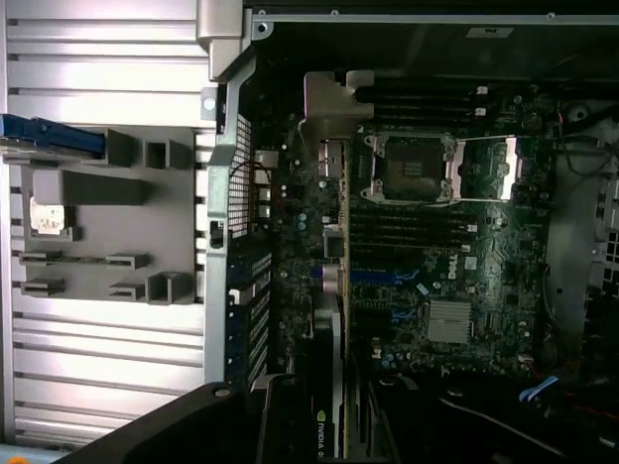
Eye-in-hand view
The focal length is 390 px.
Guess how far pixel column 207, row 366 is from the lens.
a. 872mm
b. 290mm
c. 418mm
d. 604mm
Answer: b.
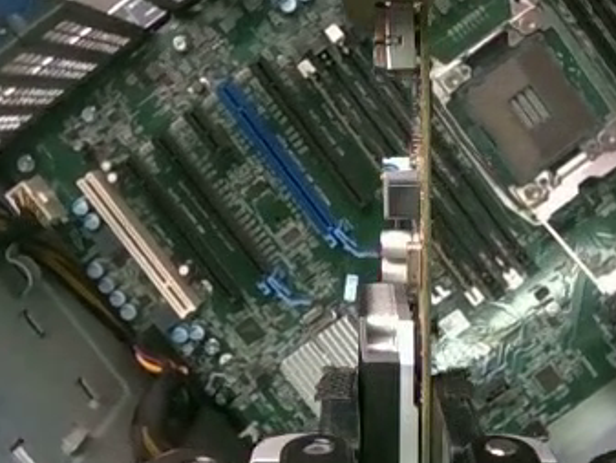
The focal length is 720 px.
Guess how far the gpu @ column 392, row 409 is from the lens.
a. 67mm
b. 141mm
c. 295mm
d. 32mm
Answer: b.
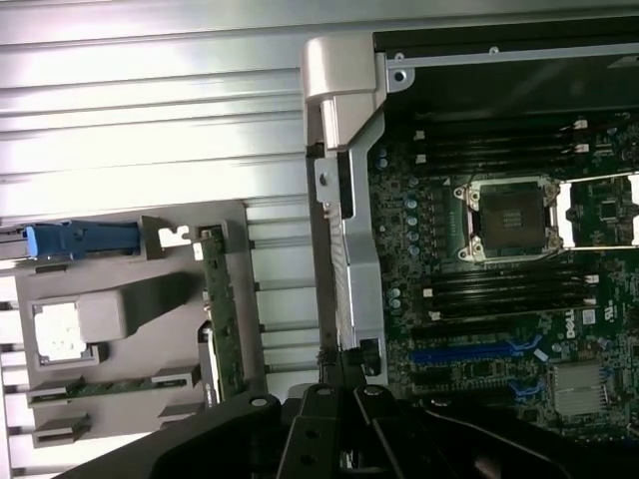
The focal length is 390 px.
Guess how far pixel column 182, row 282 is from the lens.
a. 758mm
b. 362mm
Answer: b.
